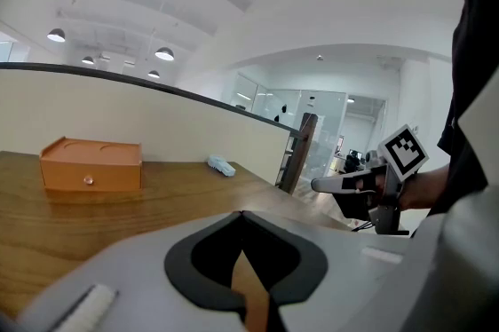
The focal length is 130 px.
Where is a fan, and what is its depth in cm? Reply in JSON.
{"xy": [220, 166], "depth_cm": 52.0}
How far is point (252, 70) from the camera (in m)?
3.742
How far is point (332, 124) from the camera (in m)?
2.857
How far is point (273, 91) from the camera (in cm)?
416.9
